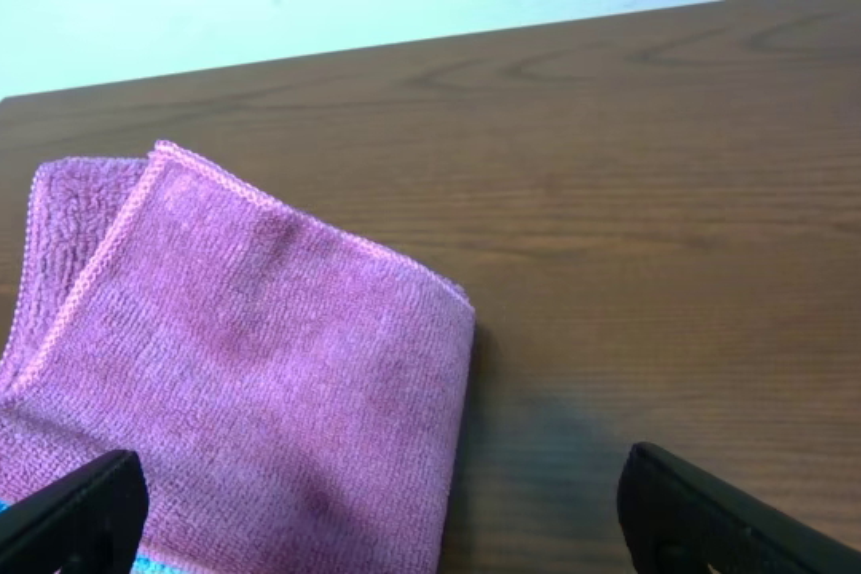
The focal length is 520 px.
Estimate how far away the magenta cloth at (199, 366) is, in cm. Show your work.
Real size ≈ 15.5 cm
Endpoints: (20, 295), (452, 468)
Size in pixels = sqrt((452 - 20)^2 + (468 - 295)^2) = 465 px
Distance = focal length * real size / size in pixels = 520 * 15.5 / 465 = 17.3 cm
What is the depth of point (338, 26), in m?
0.564
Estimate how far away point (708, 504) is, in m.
0.069
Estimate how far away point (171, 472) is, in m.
0.158
